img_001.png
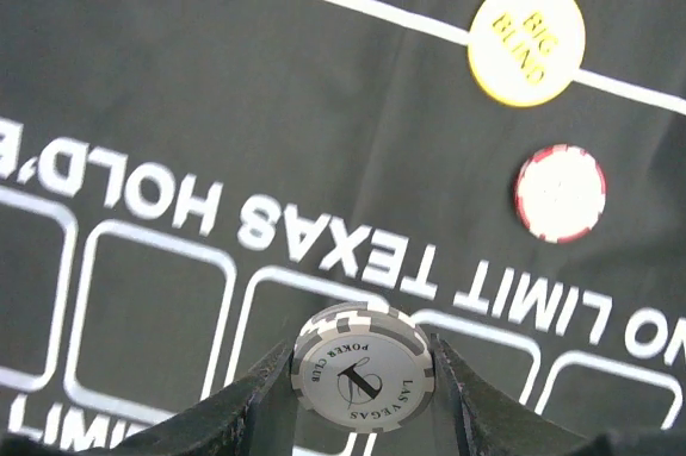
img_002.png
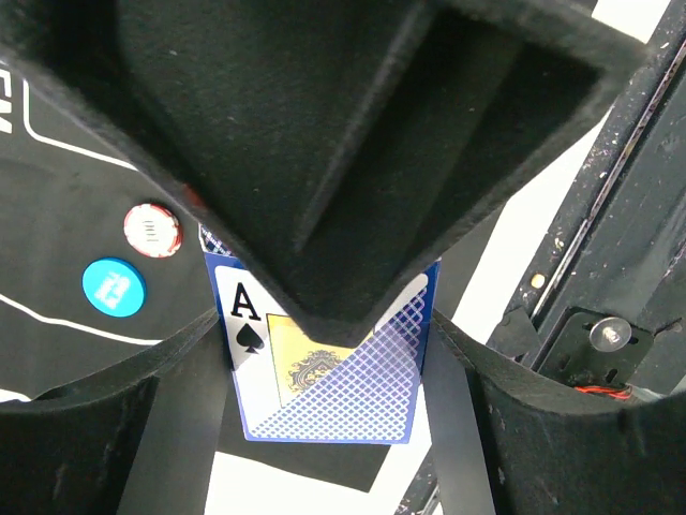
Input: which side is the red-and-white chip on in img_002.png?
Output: Left
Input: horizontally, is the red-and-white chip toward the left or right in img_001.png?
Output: Right
